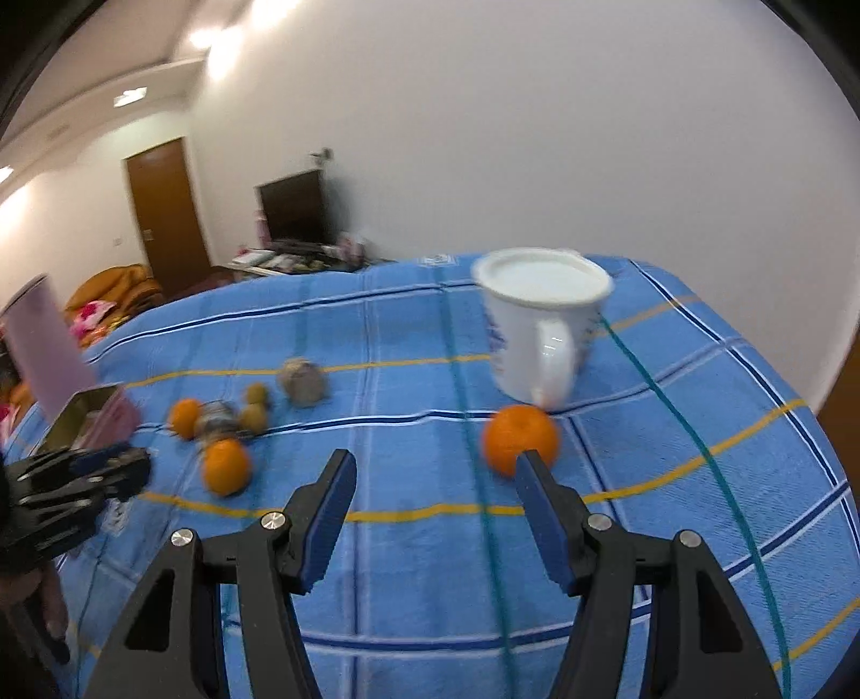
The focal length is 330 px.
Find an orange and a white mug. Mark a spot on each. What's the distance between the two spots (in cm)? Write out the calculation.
Orange: pixel (515, 430), depth ≈ 18.5 cm
White mug: pixel (544, 297), depth ≈ 18.8 cm
Offset in the image plane ≈ 8.2 cm
Depth offset = 18.8 - 18.5 = 0.3 cm
Total distance = sqrt(offset in the image plane^2 + depth offset^2) = sqrt(8.2^2 + 0.3^2) = 8.2 cm
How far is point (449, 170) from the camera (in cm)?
113.4
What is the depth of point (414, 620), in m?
0.127
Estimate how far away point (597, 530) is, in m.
0.068
